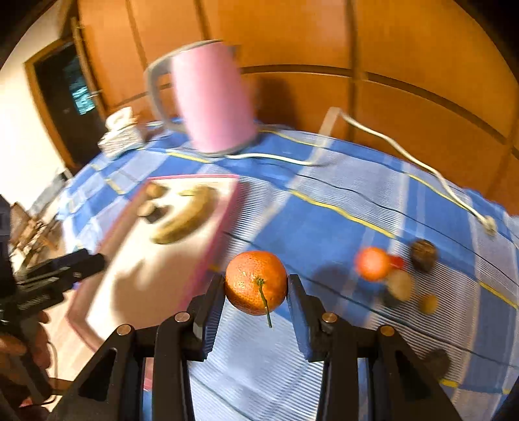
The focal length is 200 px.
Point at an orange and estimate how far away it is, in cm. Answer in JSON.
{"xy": [247, 268], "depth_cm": 11.0}
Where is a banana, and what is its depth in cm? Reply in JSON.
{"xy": [195, 214], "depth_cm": 25.7}
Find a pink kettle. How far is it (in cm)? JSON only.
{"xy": [213, 104], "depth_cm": 30.3}
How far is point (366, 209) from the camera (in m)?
0.26
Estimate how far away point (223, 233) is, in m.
0.26
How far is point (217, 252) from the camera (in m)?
0.24
